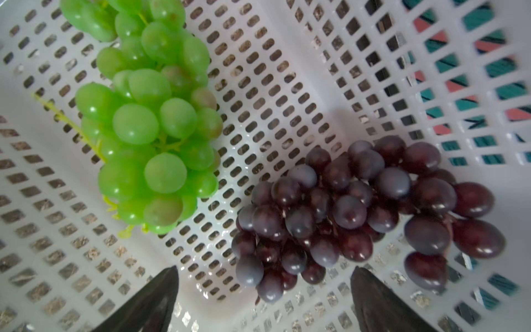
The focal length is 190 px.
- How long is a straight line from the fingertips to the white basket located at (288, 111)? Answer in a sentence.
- The gap is 117 mm.
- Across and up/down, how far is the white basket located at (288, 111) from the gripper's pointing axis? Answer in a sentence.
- Move the gripper 20 mm to the right and 60 mm up.
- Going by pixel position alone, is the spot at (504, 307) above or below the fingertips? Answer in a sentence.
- The spot at (504, 307) appears below the fingertips in the picture.
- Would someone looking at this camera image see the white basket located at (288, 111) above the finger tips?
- Yes.
